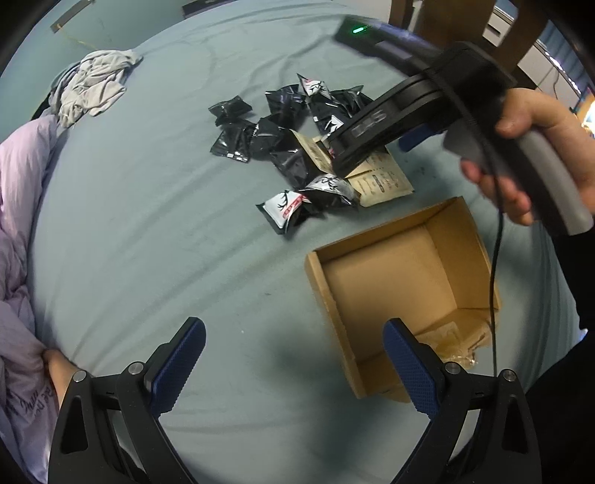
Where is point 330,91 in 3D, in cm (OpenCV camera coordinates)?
(6.1, -27.5, 32.0)

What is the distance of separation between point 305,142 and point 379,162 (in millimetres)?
104

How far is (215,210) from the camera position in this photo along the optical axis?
28.0 cm

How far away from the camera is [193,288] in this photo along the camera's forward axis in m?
0.261

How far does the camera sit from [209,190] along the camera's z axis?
0.938 feet

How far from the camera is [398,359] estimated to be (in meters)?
0.089

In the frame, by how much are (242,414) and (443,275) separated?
31.0 centimetres

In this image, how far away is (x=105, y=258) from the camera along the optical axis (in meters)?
0.271

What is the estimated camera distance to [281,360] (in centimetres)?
24.3

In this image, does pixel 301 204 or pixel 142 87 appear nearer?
pixel 301 204

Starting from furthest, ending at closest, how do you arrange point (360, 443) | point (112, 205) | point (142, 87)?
point (142, 87) → point (112, 205) → point (360, 443)

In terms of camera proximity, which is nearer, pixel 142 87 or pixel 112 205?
pixel 112 205

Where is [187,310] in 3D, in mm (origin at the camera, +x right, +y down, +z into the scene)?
(-130, 70, 256)

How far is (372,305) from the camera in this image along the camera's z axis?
0.826 ft

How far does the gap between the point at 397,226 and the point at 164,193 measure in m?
0.311

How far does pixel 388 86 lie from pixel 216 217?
38.9cm

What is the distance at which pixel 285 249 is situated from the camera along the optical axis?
0.879 ft

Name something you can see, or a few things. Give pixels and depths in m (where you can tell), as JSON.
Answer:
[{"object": "grey garment", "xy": [93, 86]}, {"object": "lilac quilt", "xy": [18, 223]}, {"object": "open cardboard box", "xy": [402, 282], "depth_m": 0.255}]
